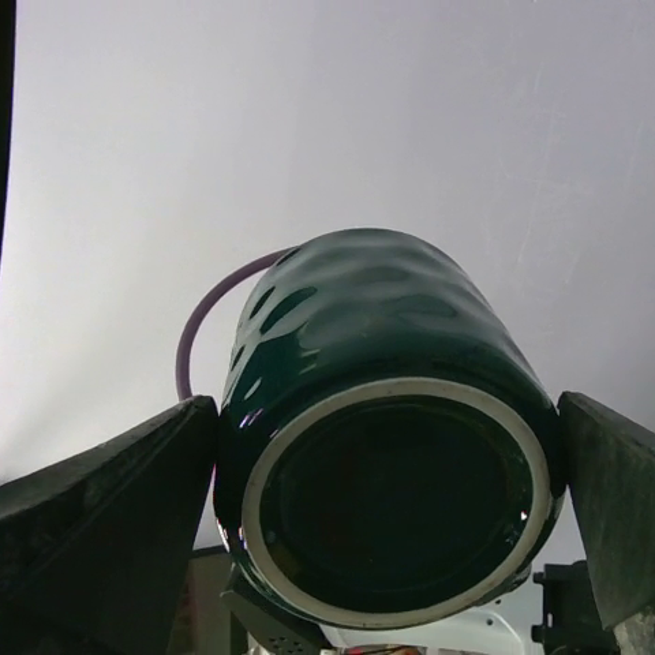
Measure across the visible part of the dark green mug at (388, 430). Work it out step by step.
Actual size ≈ 7.8 cm
Opposite edges: (223, 416), (560, 445)
Size in pixels = √((560 - 223)² + (445 - 416)²) = 338 px
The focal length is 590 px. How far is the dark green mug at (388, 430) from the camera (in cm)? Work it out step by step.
Distance = focal length × actual size / size in pixels = 590 × 7.8 / 338 = 13.6 cm
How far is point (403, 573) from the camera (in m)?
0.151
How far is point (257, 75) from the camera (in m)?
0.737
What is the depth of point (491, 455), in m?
0.138
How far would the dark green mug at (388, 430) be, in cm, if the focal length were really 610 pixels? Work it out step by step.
Distance = focal length × actual size / size in pixels = 610 × 7.8 / 338 = 14.1 cm
